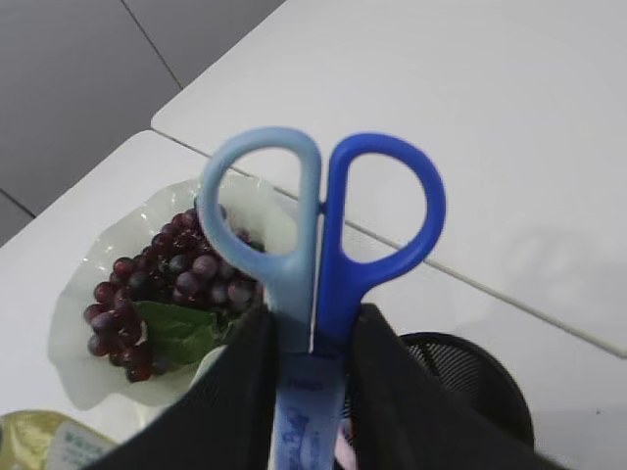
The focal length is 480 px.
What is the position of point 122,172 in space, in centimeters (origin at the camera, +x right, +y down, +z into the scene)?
(-25.4, -5.8, 63.8)

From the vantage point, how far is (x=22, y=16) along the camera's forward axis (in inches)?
33.72

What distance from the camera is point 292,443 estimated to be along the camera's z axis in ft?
0.390

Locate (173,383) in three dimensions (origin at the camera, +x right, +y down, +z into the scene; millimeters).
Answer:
(-105, 123, 357)

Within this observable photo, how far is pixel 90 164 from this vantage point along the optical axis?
3.359 feet

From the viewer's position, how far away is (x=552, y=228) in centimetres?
35.0

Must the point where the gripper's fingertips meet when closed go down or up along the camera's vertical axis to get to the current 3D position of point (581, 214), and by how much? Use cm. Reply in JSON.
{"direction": "up", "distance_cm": 2.6}

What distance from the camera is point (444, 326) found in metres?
0.332

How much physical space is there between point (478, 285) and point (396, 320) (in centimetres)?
6.3

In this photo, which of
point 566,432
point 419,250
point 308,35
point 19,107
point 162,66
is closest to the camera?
point 419,250

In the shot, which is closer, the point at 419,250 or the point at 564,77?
the point at 419,250

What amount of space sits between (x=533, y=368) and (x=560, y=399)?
0.022 metres

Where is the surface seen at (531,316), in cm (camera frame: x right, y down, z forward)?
(14.0, 6.5, 31.4)

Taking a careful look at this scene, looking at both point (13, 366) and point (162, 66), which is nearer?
point (13, 366)

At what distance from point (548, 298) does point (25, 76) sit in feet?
3.097

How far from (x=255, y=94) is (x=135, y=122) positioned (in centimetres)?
52.7

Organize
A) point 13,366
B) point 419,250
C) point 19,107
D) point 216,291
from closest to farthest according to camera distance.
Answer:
point 419,250 < point 216,291 < point 13,366 < point 19,107

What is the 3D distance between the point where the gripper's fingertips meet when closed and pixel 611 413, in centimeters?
23.0

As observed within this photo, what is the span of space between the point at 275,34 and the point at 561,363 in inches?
24.10

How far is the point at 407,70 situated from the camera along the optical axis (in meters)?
0.543

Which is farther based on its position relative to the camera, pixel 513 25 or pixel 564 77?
pixel 513 25

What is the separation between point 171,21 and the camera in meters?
1.046

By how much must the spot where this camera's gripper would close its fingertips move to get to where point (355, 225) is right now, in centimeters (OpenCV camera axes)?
(3.6, -1.7, 30.4)

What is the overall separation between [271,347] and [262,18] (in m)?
1.226

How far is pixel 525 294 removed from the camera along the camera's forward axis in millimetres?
325

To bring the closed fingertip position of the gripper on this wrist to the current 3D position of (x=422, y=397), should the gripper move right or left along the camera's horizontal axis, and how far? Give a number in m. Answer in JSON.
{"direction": "right", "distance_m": 0.018}

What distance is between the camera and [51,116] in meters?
0.940
